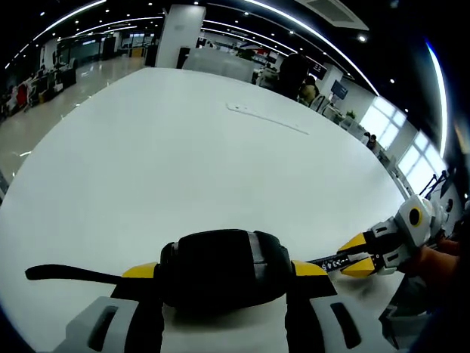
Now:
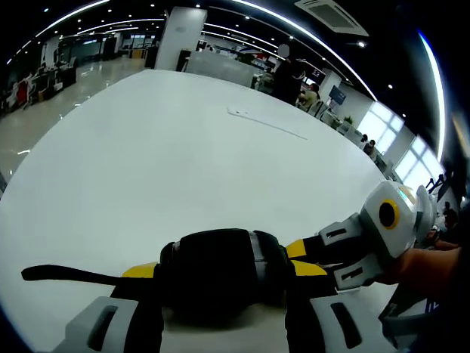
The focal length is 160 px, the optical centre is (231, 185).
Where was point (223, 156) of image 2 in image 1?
[223, 154]
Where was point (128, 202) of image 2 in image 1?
[127, 204]
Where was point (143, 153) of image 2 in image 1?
[141, 152]
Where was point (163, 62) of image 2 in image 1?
[163, 60]
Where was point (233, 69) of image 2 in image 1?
[233, 65]
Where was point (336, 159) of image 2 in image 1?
[339, 154]
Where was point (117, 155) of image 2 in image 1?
[115, 155]
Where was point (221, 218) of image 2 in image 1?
[221, 218]
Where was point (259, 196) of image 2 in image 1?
[261, 194]
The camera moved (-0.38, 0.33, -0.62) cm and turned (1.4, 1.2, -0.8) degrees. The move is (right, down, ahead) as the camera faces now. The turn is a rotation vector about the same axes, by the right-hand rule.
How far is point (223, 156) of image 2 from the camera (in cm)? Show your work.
Same point in image 1: (223, 154)
Lens distortion: small
Without the rotation = (223, 154) rotated by (-1.4, -1.2, 0.8) degrees = (220, 158)
Disparity in x = 220 − 223 = -3 px, too small to triangulate
Estimated depth ≈ 26.6 cm
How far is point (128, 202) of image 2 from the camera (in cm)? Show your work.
Same point in image 1: (127, 204)
Lens distortion: too large to triangulate
Estimated depth ≈ 15.7 cm
